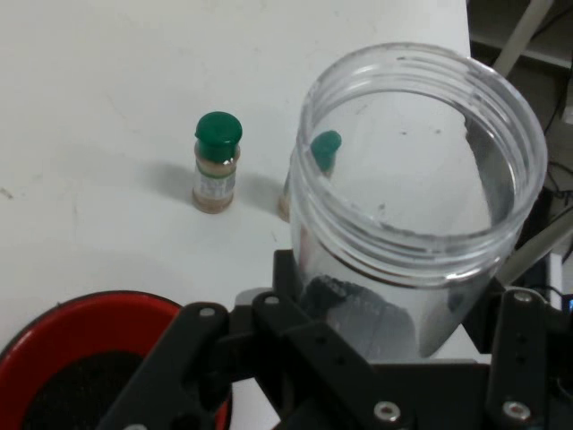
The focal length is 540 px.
From this view, does the spice bottle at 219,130 appear narrower than 0.7 inches? Answer yes or no.
no
On screen, must the red bowl at 98,322 move down or up to reach the spice bottle?
up
Getting the red bowl at 98,322 to the spice bottle means moving it which way on screen, right or left?
right
